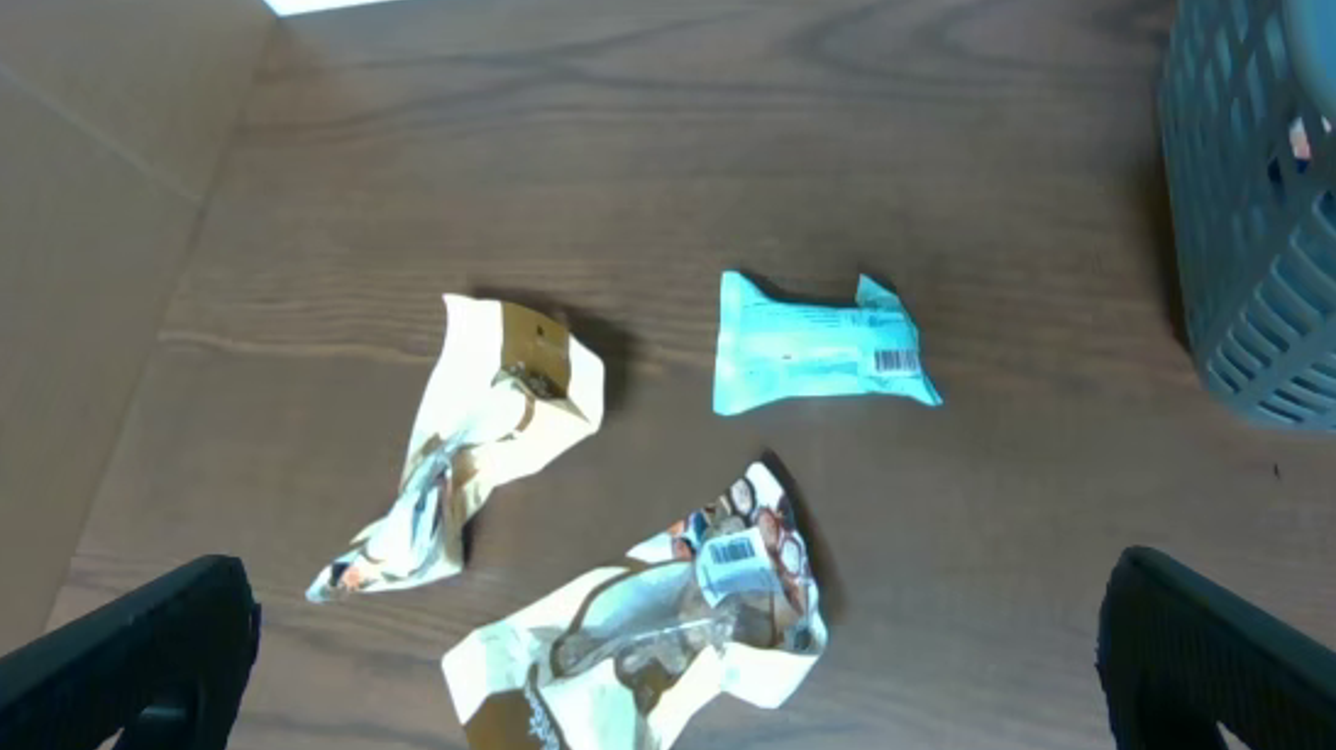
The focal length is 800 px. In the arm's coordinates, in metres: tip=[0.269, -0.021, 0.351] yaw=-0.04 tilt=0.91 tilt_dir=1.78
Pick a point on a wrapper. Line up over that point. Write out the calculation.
Wrapper: at (511, 399)
Spot straight below the gripper: (829, 663)
Error right in the picture ≈ -0.170 m
Error up in the picture ≈ 0.144 m
Picture right, in the arm's axes = (cos(yaw), sin(yaw)) = (cos(-0.04), sin(-0.04)) = (0.999, -0.040)
Picture up, in the arm's axes = (-sin(yaw), cos(yaw)) = (0.040, 0.999)
Move = error right · picture right + error up · picture up = -0.170 · (0.999, -0.040) + 0.144 · (0.040, 0.999) = (-0.164, 0.151) m
Target = tip + move = (0.269, -0.021) + (-0.164, 0.151) = (0.105, 0.130) m
Distance to move = √((-0.164)² + 0.151²) = 0.223 m
Lined up already (within 0.02 m)? 0.223 ≥ 0.02, so no
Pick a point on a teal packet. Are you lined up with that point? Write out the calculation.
Teal packet: at (795, 348)
Spot straight below the gripper: (829, 663)
Error right in the picture ≈ -0.002 m
Error up in the picture ≈ 0.161 m
Picture right, in the arm's axes = (cos(yaw), sin(yaw)) = (cos(-0.04), sin(-0.04)) = (0.999, -0.040)
Picture up, in the arm's axes = (-sin(yaw), cos(yaw)) = (0.040, 0.999)
Move = error right · picture right + error up · picture up = -0.002 · (0.999, -0.040) + 0.161 · (0.040, 0.999) = (0.004, 0.161) m
Target = tip + move = (0.269, -0.021) + (0.004, 0.161) = (0.273, 0.140) m
Distance to move = √(0.004² + 0.161²) = 0.161 m
Lined up (within 0.02 m)? 0.161 ≥ 0.02, so no
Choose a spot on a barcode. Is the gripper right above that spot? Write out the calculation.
Barcode: at (892, 360)
Spot straight below the gripper: (829, 663)
Error right in the picture ≈ 0.049 m
Error up in the picture ≈ 0.150 m
Picture right, in the arm's axes = (cos(yaw), sin(yaw)) = (cos(-0.04), sin(-0.04)) = (0.999, -0.040)
Picture up, in the arm's axes = (-sin(yaw), cos(yaw)) = (0.040, 0.999)
Move = error right · picture right + error up · picture up = 0.049 · (0.999, -0.040) + 0.150 · (0.040, 0.999) = (0.055, 0.148) m
Target = tip + move = (0.269, -0.021) + (0.055, 0.148) = (0.324, 0.127) m
Distance to move = √(0.055² + 0.148²) = 0.158 m
Lined up (within 0.02 m)? 0.158 ≥ 0.02, so no
